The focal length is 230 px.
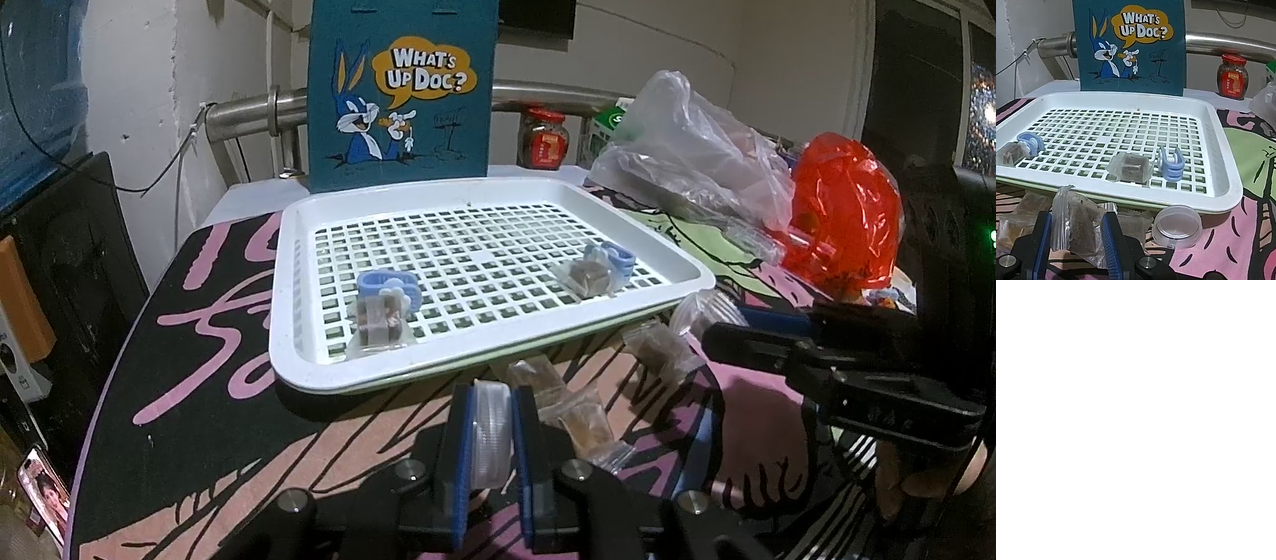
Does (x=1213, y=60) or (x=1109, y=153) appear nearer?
(x=1109, y=153)

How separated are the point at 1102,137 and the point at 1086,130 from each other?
0.109 ft

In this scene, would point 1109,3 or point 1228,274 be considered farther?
point 1109,3

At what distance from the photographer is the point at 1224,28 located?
138.8 centimetres

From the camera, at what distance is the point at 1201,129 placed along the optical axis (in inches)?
13.28

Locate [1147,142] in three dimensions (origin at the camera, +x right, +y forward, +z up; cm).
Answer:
(1.5, 29.8, -0.3)

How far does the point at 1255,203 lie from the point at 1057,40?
0.631 metres

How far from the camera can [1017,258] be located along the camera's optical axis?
67mm

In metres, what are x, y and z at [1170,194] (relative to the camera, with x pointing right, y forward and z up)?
(0.029, 0.178, -0.042)

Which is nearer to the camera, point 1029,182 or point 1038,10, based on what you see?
point 1029,182

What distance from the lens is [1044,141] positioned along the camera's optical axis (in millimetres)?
298

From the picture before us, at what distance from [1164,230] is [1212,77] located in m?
1.569

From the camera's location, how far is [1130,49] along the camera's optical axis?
501 millimetres

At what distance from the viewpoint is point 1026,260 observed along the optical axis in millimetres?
68

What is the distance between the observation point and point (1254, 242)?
0.567 ft

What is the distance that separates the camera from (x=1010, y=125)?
1.007 ft

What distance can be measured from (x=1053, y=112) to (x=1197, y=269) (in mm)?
344

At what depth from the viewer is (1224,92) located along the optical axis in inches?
20.76

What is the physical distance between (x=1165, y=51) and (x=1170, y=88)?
8.4cm

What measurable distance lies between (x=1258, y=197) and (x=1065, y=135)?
26.8cm

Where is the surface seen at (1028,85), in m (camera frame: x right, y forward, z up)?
(-0.301, 0.589, 0.165)

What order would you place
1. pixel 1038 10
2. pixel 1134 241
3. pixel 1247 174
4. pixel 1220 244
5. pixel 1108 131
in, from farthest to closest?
1. pixel 1038 10
2. pixel 1108 131
3. pixel 1247 174
4. pixel 1220 244
5. pixel 1134 241

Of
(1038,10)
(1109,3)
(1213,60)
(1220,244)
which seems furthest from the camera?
(1213,60)
